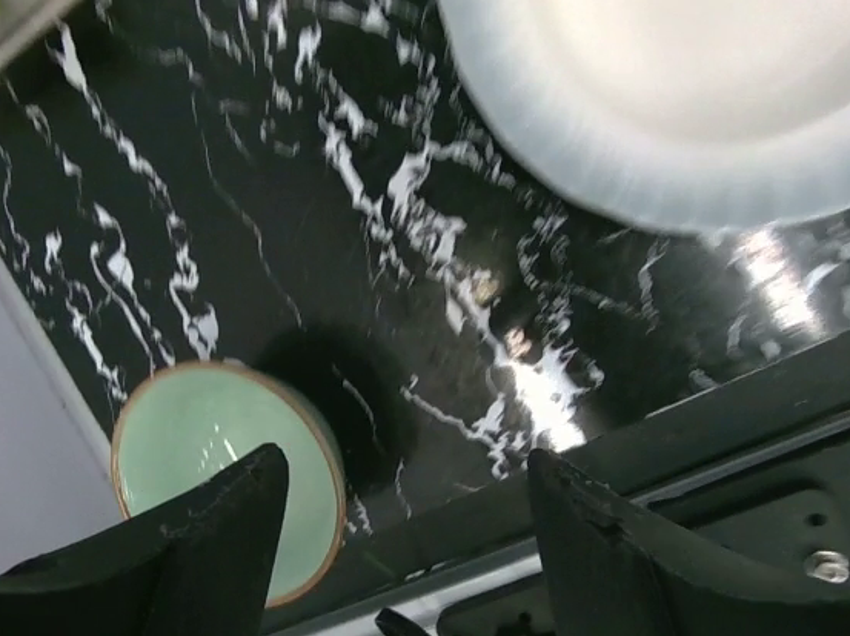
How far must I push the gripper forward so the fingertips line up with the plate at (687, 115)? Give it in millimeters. 140
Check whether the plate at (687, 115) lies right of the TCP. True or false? true
